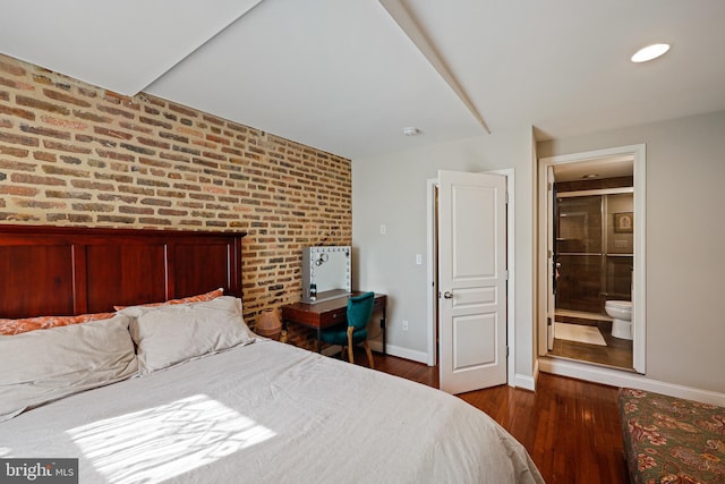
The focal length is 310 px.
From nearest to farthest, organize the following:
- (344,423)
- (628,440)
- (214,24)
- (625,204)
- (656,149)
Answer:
(344,423)
(214,24)
(628,440)
(656,149)
(625,204)

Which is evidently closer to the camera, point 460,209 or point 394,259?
point 460,209

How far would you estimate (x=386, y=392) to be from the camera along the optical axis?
1455 millimetres

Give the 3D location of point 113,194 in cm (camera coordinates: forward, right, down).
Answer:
(206, -164, -31)

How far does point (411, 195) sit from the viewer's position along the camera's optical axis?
143 inches

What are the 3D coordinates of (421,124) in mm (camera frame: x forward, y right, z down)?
(2824, 538, -1066)

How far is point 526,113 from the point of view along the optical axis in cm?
259

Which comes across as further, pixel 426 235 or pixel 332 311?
pixel 426 235

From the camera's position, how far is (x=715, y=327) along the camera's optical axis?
102 inches

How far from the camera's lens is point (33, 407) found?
1303 mm

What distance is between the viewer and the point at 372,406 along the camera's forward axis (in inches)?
52.7

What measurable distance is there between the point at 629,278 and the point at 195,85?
6.51 m

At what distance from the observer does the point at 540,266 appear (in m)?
3.31

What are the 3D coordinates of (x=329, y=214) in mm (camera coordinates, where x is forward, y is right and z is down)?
(3785, -405, -330)

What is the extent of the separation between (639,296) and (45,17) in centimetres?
450

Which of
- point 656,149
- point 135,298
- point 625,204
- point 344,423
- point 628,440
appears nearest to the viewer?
point 344,423

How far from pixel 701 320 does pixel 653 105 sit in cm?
183

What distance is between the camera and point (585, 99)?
2.32 meters

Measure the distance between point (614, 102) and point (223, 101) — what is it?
296 centimetres

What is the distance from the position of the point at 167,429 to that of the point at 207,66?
188 cm

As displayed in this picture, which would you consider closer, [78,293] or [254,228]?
[78,293]

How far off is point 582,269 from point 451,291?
4182 millimetres

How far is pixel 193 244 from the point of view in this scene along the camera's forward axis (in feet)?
7.74
